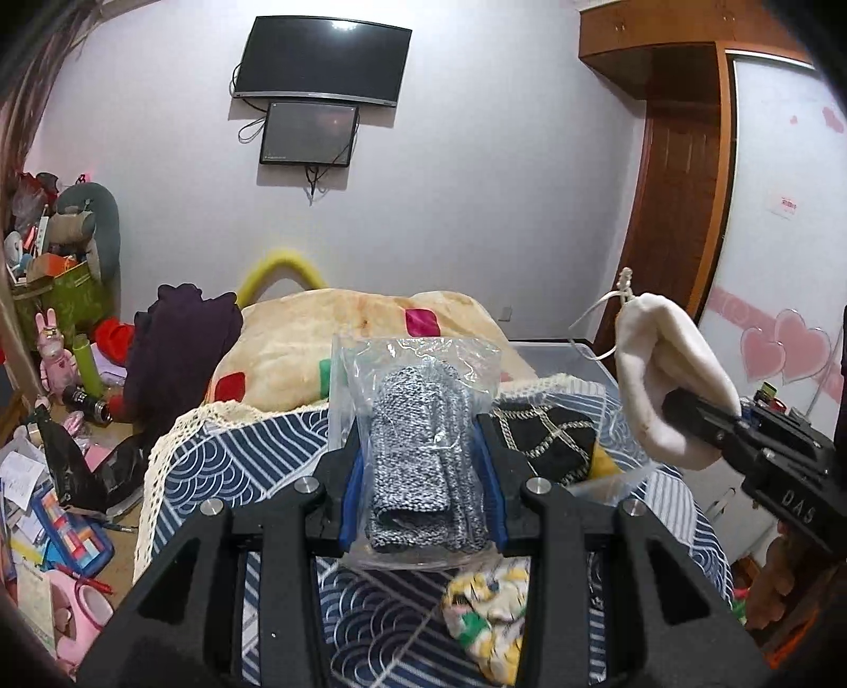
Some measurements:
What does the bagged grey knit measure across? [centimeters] Approximately 3.2 centimetres
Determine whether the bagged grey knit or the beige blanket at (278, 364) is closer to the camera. The bagged grey knit
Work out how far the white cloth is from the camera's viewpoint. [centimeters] Approximately 12.7 centimetres
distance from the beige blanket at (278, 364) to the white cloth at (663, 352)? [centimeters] Approximately 55.8 centimetres
